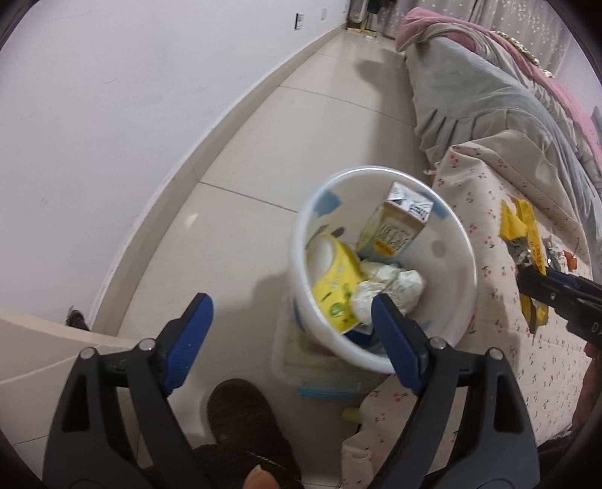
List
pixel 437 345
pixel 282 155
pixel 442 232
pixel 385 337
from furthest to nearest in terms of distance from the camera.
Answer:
pixel 282 155 → pixel 442 232 → pixel 385 337 → pixel 437 345

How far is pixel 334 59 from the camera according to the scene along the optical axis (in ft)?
3.407

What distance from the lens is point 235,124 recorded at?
64.1 cm

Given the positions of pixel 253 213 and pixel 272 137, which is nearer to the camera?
pixel 253 213

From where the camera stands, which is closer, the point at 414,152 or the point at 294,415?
the point at 294,415

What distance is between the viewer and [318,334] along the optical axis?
5.64 inches

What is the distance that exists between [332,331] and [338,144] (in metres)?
0.641

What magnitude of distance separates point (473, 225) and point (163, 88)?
552 millimetres

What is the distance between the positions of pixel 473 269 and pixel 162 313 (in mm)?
522

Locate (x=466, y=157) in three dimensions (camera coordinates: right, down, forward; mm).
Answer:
(243, -112, 239)

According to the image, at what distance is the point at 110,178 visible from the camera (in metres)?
0.305

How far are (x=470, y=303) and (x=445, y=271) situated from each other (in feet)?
0.192

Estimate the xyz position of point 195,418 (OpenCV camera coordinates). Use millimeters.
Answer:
(-190, 356, 324)

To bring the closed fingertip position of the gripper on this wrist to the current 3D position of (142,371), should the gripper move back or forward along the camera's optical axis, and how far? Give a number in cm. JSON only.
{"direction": "back", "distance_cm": 7.8}

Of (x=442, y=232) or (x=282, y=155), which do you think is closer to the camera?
(x=442, y=232)

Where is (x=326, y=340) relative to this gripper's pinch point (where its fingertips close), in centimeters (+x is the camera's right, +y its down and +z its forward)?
(2.3, 3.2, 1.0)

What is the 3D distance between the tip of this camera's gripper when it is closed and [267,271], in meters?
0.349

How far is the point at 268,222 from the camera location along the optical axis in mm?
526

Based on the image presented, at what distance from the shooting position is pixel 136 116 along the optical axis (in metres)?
0.305

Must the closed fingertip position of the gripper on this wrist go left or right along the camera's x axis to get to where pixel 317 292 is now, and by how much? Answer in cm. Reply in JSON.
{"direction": "right", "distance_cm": 2.4}

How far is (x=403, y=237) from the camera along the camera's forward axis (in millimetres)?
218

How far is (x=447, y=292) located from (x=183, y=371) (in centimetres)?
24.2

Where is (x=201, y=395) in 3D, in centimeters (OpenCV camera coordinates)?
(-17.6, 30.6, 34.9)

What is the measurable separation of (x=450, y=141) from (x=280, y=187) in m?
0.428

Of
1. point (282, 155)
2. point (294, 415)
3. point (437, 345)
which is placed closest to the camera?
point (437, 345)

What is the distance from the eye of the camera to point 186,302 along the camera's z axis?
431 mm

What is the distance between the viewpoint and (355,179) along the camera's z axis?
8.10 inches
